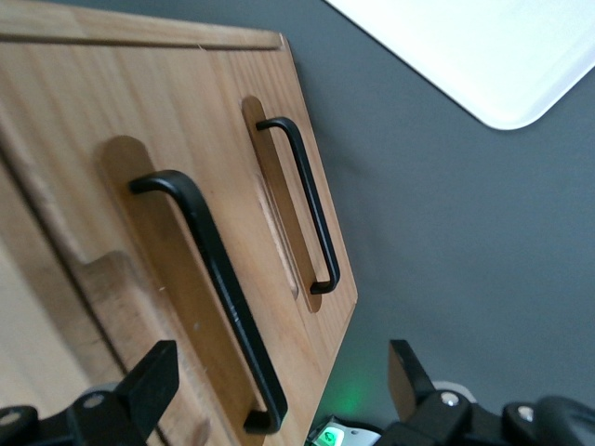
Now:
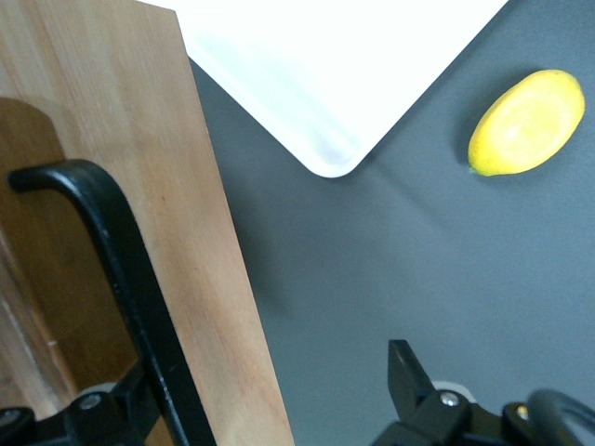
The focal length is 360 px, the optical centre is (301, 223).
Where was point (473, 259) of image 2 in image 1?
out of view
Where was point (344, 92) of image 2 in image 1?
[529, 37]
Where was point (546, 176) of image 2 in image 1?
out of view
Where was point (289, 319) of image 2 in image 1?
[437, 283]
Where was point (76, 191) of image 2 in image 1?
moved
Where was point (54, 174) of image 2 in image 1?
moved
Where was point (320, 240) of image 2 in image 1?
[482, 197]
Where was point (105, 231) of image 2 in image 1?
moved
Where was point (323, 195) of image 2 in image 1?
[490, 150]
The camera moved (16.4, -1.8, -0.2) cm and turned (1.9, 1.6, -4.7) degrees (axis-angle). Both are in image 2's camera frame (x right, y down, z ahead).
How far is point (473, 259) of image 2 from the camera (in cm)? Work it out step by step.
Match in image 1: out of view, so can't triangulate
Depth by eye: about 33.7 cm
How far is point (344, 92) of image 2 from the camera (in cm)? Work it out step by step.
Match in image 1: (529, 37)
Lens distortion: small
With the camera's turn undone = (529, 37) rotated by (-1.9, -1.6, 4.7) degrees = (525, 73)
Disparity in x = 525 - 344 = 181 px
Pixels from centre = 525 - 301 = 224 px
Depth = (focal length * move right - pixels from centre * move ahead) / disparity = (360 * 16.4 - 224 * (-0.2)) / 181 = (5904 - (-44.8)) / 181 = 5948.8 / 181 = 32.9 cm
